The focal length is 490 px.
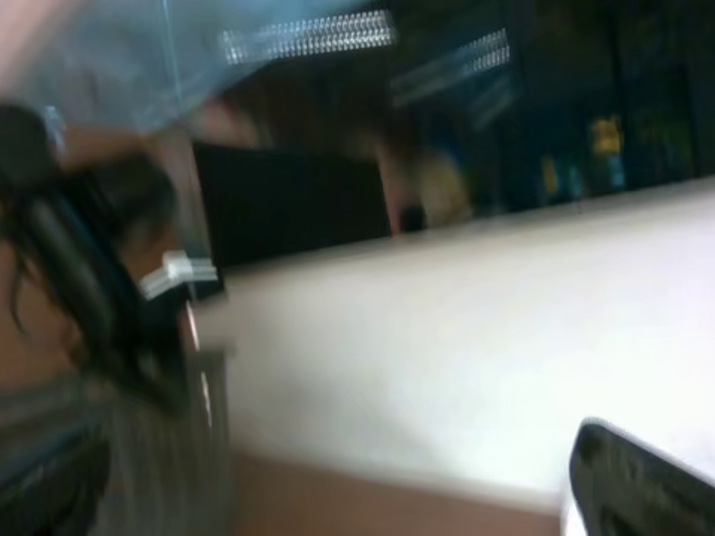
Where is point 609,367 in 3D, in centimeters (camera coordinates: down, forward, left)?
(12.3, 61.1, -31.3)

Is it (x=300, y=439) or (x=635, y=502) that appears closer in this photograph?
(x=635, y=502)

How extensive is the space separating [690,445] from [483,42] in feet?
4.299

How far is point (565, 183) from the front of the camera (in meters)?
1.439

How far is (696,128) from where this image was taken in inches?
50.07

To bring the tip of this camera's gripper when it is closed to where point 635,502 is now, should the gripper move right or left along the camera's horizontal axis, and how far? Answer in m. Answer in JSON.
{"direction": "right", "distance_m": 0.048}

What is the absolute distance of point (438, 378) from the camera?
0.760m

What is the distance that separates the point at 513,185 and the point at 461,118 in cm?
29.0

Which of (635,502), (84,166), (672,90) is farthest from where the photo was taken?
(672,90)

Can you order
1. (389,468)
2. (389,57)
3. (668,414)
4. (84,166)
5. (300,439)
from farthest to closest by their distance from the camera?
(389,57)
(300,439)
(389,468)
(668,414)
(84,166)

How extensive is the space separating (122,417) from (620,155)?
1373 mm

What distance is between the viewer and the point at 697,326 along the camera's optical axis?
0.554 m

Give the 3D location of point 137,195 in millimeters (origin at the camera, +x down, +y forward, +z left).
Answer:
(-61, 402, 186)

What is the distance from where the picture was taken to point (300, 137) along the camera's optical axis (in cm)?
150.0

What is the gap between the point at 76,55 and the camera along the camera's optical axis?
0.970 metres

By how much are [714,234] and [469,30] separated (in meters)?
1.219

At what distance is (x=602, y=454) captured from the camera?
0.282 feet

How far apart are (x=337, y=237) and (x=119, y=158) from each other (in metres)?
1.083

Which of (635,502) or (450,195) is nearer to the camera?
(635,502)

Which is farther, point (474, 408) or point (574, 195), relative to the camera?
point (574, 195)

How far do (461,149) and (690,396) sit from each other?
1.183 metres

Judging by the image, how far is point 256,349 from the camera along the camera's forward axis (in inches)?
40.10

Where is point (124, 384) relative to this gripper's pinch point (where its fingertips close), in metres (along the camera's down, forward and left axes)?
(0.060, 0.289, 0.185)

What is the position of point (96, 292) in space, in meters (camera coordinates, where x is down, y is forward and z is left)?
(0.019, 0.361, 0.200)

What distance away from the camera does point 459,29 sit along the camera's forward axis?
154.0cm

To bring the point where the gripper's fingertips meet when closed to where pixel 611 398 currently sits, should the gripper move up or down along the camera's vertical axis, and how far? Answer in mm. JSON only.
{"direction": "down", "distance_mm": 128}

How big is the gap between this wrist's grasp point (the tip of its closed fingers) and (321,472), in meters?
0.884
